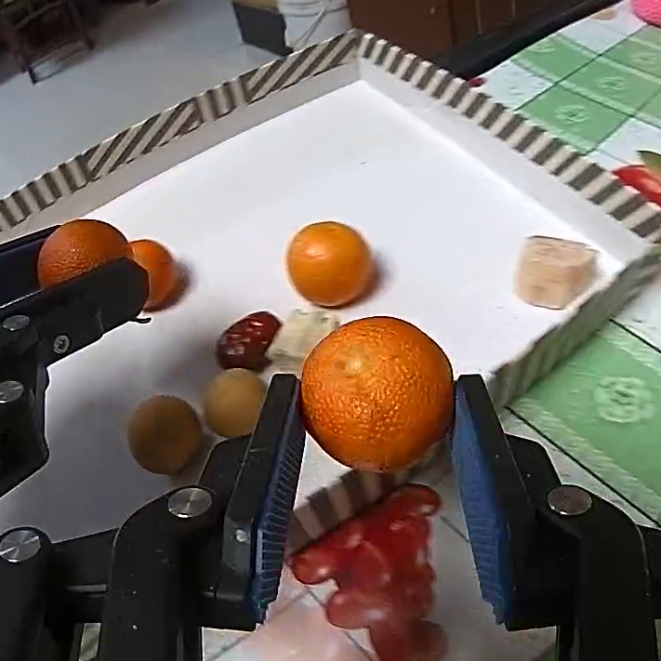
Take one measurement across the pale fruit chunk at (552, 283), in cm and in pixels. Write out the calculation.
True size ≈ 2.9 cm
Endpoints: (548, 308), (562, 238)
Size in pixels = sqrt((562 - 548)^2 + (308 - 238)^2) = 71 px
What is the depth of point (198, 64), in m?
2.321
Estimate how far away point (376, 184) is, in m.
0.287
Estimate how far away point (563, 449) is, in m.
0.183
